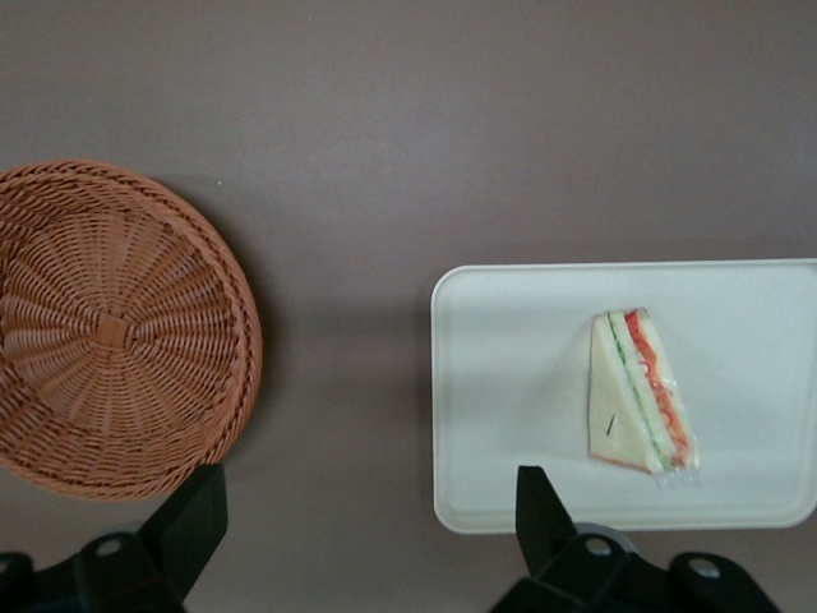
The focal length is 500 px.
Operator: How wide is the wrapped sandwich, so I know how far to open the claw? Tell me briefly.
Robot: 7.6 cm
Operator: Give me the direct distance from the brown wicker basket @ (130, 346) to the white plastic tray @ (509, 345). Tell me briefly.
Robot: About 35.0 cm.
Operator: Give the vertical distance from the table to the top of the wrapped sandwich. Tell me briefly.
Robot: Its top is 10.5 cm up.
